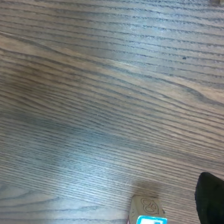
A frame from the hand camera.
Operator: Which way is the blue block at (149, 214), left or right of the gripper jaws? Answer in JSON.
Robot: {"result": "right"}
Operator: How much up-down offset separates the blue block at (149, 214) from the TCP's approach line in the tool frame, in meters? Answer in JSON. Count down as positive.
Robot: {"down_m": 0.117}
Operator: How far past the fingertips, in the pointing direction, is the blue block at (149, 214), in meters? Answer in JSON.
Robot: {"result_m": 0.072}
